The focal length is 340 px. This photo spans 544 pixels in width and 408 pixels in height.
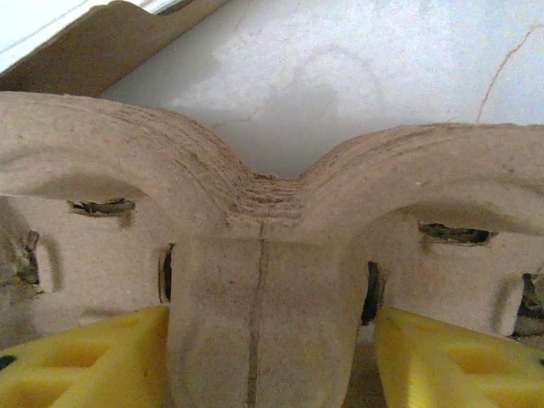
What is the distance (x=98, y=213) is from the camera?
104 mm

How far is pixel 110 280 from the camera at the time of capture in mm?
109

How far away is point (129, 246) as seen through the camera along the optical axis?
10.5cm

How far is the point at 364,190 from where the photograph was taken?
6.1cm

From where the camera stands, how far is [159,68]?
0.131 meters

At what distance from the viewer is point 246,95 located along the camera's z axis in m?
0.131

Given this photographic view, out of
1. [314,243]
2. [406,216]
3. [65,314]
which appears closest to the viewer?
[314,243]

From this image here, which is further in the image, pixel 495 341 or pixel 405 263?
pixel 405 263

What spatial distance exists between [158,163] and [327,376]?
0.059 metres

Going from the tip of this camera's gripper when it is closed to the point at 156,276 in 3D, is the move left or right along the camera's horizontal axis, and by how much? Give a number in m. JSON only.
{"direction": "left", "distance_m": 0.038}

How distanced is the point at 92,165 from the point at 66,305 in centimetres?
7.5

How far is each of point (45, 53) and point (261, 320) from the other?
8.4cm

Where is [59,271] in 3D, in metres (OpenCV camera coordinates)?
(-0.070, 0.022, 0.109)

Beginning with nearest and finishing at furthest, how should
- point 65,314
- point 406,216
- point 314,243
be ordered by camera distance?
1. point 314,243
2. point 406,216
3. point 65,314

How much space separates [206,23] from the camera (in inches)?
4.95

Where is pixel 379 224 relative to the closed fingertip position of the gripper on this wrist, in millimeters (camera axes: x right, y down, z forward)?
(30, -28, 1)

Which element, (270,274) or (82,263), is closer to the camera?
(270,274)

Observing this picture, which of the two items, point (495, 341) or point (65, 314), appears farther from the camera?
point (65, 314)

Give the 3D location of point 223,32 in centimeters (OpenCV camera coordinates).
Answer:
(-1.8, -6.5, 12.6)

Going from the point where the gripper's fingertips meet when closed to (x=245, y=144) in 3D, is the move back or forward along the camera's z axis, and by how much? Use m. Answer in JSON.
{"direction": "forward", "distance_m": 0.042}

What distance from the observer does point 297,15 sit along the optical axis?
0.401ft

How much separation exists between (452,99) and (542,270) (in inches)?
2.63

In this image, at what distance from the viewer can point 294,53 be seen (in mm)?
126

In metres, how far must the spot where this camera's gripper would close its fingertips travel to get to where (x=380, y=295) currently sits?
0.033

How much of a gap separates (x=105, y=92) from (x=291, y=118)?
3.00 inches

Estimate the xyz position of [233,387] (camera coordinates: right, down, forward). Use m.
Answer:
(-0.008, 0.041, 0.075)

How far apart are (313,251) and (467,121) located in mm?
101
